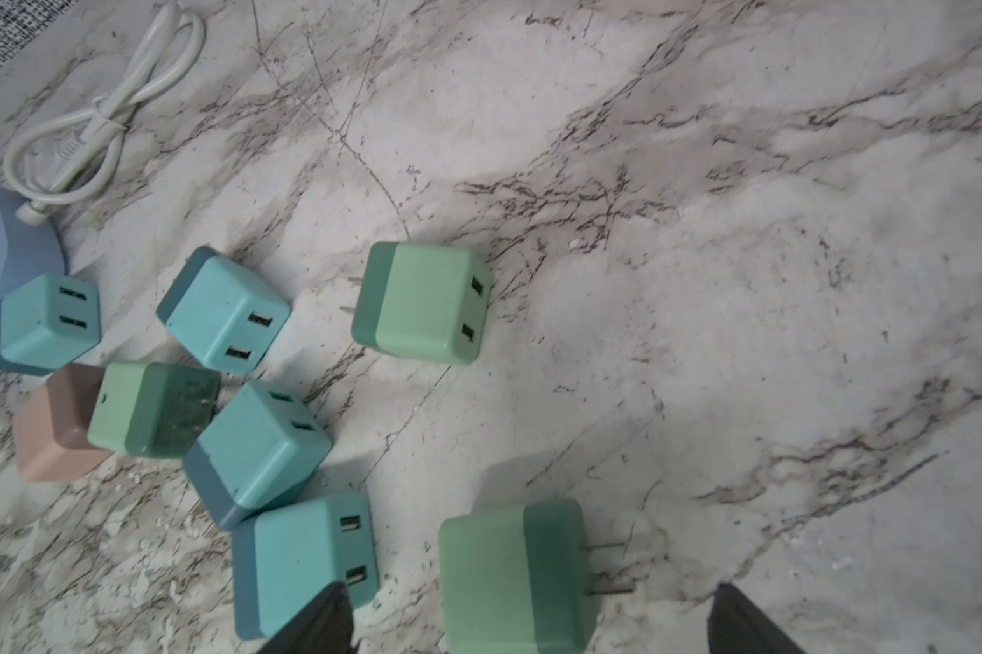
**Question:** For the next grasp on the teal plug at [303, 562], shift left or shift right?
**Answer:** I'd say left.

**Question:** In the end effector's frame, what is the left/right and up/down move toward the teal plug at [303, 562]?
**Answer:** The gripper should go 8.2 cm to the left and 4.2 cm down.

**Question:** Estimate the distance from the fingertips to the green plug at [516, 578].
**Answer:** It measures 4.1 cm.

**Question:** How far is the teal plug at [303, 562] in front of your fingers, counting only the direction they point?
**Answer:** The teal plug at [303, 562]: 4.8 cm.

